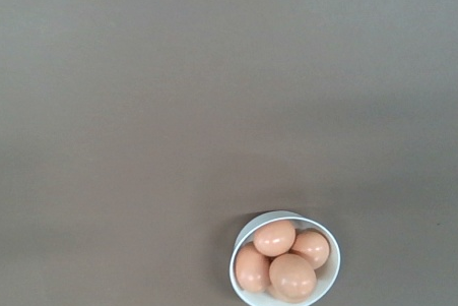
Input: Set the gripper width for the tan-orange egg near (x=312, y=246): how wide is it?
Output: Approximately 39 mm.
Input: Range to the tan-orange egg near (x=312, y=246)?
Output: Approximately 421 mm.
Input: How far does the camera sit from the bowl?
Output: Approximately 446 mm.
